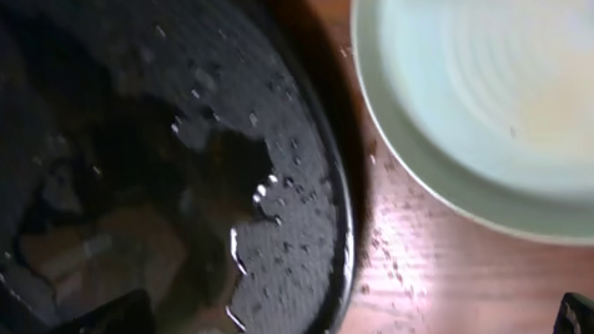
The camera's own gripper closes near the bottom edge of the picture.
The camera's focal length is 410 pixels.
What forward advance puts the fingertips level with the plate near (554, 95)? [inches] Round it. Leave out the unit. 4
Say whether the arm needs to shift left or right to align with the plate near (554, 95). right
